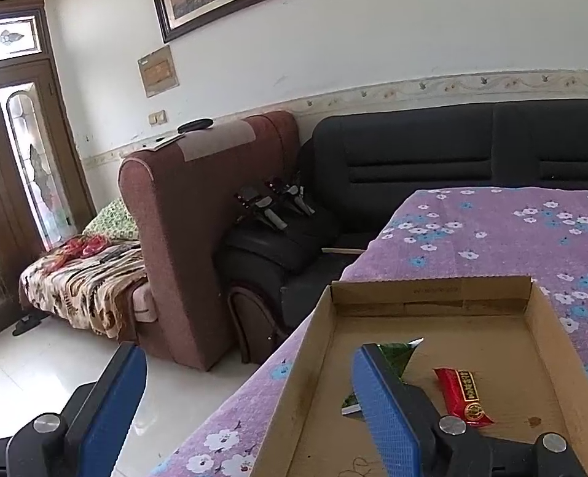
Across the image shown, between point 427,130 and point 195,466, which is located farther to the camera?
point 427,130

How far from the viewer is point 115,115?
254.3cm

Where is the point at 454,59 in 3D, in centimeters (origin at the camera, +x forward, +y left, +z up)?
(145.2, -74.0, 79.9)

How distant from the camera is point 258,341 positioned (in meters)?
1.44

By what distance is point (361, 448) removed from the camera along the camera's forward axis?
21.5 centimetres

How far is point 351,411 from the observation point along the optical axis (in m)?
0.24

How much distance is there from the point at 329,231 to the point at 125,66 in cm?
196.9

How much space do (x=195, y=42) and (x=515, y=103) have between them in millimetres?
1765

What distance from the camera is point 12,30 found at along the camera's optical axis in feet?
7.11

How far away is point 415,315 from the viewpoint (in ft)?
1.12

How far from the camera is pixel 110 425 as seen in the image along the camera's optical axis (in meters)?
0.08

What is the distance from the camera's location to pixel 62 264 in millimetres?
1933

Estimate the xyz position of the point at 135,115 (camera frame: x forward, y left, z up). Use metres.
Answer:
(2.448, 1.123, 0.905)

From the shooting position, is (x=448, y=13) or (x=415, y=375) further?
(x=448, y=13)

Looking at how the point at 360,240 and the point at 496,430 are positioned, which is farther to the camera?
the point at 360,240

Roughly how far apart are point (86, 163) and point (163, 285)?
2186 millimetres

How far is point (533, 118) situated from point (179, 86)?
1990 mm
